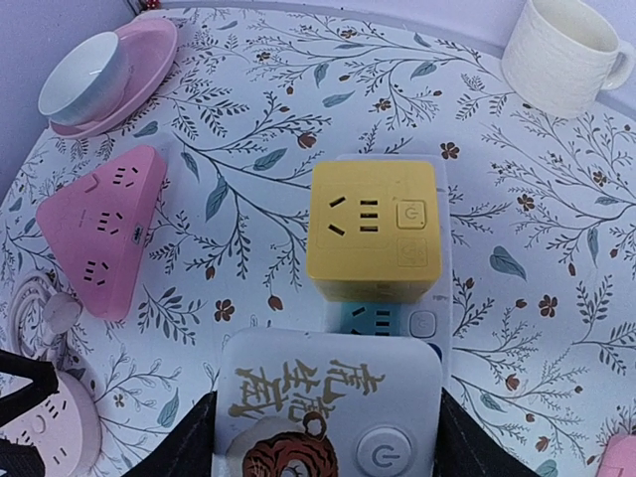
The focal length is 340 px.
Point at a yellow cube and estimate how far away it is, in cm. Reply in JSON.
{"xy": [374, 247], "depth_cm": 14.3}
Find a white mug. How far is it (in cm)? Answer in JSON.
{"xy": [563, 55], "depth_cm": 19.0}
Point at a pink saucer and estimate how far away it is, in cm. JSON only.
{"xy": [149, 40], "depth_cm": 34.8}
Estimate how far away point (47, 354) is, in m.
0.221
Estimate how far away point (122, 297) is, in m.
0.232
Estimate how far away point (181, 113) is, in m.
0.306
